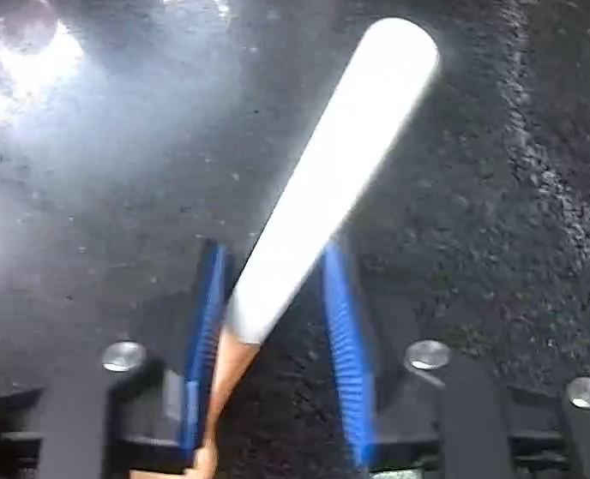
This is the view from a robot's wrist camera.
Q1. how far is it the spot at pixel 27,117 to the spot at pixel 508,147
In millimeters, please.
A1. Approx. 137 mm.

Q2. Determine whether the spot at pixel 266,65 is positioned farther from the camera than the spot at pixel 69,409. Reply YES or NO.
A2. YES.

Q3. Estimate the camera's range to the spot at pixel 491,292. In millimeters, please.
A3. Approx. 133 mm.

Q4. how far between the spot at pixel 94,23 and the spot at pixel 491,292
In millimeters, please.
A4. Approx. 136 mm.

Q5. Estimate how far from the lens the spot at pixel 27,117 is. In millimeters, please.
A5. Approx. 135 mm.

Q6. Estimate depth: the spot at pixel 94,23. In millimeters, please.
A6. Approx. 138 mm.

